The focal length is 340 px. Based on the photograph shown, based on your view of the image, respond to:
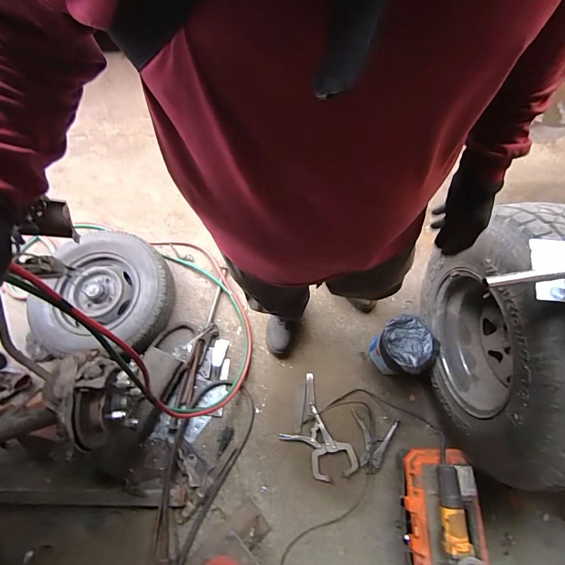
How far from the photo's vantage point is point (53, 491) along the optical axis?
115.7 centimetres

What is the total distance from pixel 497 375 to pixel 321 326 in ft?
1.993

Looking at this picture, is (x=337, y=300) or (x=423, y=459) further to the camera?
(x=337, y=300)

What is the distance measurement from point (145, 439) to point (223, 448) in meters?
0.273

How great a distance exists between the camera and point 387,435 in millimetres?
1220

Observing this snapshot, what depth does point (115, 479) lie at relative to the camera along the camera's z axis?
3.800 ft

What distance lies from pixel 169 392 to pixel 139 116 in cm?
134.7

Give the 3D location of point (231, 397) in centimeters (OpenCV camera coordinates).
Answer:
(-18.4, 41.6, 122.1)

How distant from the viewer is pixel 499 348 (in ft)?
3.501

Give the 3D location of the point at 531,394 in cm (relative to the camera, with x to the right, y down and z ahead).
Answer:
(51.9, 23.3, 70.1)

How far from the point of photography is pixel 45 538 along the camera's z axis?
1.083 metres

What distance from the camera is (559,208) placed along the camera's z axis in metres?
0.806

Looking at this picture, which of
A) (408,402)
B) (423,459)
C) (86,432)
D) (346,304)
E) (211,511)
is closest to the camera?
(86,432)

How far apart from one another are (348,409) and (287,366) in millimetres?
275

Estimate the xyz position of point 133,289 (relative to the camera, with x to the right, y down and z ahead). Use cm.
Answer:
(-58.0, 2.7, 131.1)

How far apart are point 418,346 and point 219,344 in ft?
2.415

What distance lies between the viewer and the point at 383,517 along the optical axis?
3.722ft

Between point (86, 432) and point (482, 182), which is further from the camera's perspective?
point (86, 432)

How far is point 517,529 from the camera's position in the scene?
1.138 m

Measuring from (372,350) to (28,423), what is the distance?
104.7 cm

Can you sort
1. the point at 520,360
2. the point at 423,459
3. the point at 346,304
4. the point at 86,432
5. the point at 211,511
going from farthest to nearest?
the point at 346,304, the point at 211,511, the point at 423,459, the point at 86,432, the point at 520,360

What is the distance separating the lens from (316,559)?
1104 millimetres

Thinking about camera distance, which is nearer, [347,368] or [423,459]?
[423,459]
